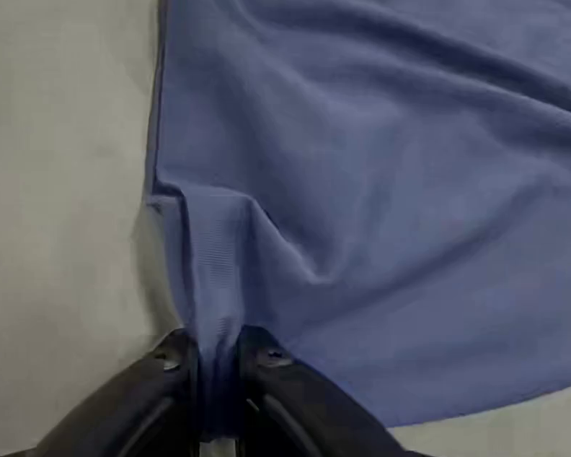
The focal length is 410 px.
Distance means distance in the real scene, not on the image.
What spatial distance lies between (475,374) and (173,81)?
0.654 feet

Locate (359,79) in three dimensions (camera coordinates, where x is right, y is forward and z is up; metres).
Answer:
(0.038, 0.190, 0.070)

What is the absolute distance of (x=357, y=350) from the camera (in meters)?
0.170

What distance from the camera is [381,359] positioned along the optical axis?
17.2cm

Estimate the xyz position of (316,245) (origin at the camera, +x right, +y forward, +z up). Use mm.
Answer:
(12, 163, -7)

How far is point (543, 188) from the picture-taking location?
21.8cm

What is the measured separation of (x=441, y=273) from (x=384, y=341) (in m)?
0.043

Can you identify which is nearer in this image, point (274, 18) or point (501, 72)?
point (274, 18)

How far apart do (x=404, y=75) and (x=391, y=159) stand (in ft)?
0.148

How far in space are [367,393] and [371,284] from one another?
0.048 m

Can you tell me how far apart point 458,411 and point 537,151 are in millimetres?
154

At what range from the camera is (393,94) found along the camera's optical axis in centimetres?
19.5

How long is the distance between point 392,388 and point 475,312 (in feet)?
0.179

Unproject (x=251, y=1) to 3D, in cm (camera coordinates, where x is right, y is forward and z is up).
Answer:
(-1.3, 17.0, 10.5)

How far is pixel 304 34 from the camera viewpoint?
0.598ft

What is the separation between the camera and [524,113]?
21.3cm

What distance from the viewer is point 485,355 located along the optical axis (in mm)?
191

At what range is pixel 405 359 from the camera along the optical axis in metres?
0.176

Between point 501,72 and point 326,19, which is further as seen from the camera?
point 501,72

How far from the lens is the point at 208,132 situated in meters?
0.159
